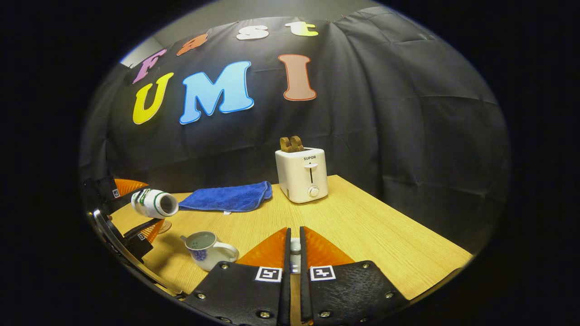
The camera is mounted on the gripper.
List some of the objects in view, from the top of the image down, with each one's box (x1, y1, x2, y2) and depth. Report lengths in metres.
- blue letter M: [179, 61, 254, 125], 0.528 m
- white toaster: [275, 147, 328, 203], 0.406 m
- blue towel: [179, 181, 272, 212], 0.446 m
- white mug: [180, 231, 239, 271], 0.174 m

